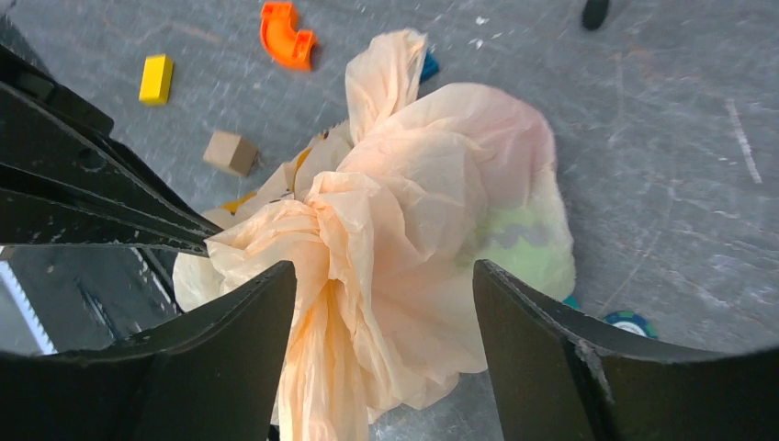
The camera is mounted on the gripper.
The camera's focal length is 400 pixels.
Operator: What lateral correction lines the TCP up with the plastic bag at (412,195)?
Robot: 0.014 m to the right
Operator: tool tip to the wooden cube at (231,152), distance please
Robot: 0.258 m
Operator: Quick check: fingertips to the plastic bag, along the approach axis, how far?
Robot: 0.053 m
